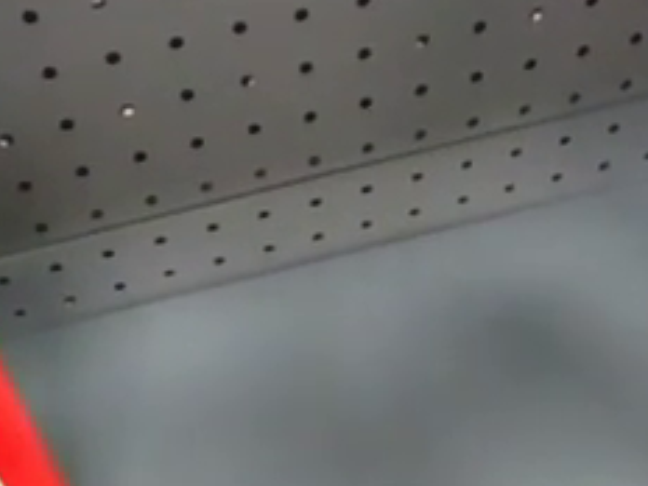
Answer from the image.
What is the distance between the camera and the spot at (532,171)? Roughly 46.5 cm.
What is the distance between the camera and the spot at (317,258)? Roughly 45.9 cm.
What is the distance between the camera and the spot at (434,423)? Roughly 39.2 cm.
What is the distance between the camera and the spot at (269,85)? Roughly 38.9 cm.
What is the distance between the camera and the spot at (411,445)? Roughly 38.4 cm.
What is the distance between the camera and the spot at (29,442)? Roughly 31.2 cm.
